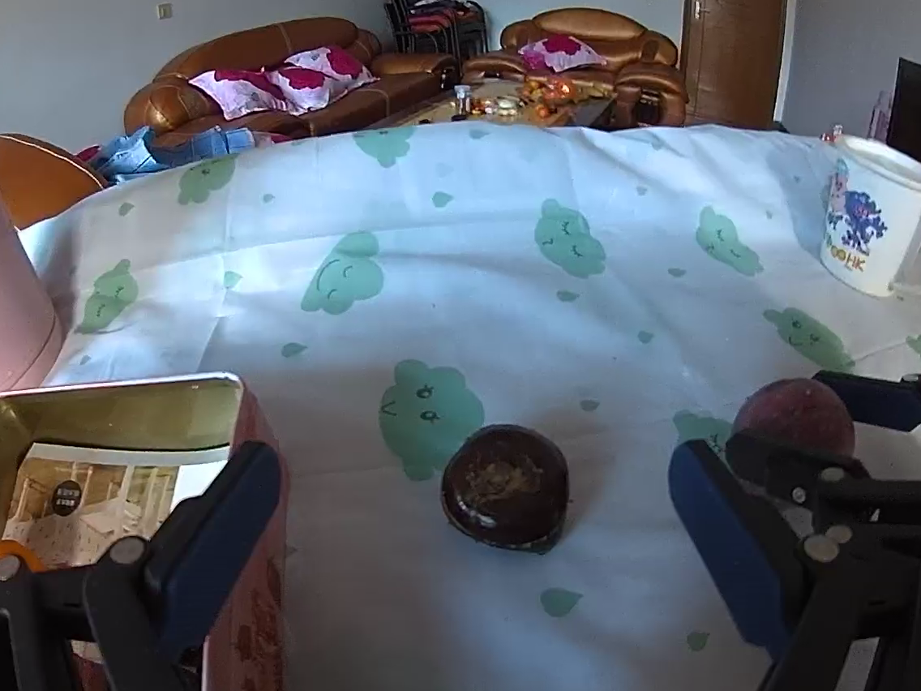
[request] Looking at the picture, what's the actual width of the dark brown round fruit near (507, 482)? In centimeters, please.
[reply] 4.2 cm
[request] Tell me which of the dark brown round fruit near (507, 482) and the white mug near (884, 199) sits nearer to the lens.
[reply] the dark brown round fruit
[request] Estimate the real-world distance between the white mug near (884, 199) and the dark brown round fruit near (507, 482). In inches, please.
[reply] 12.0 in
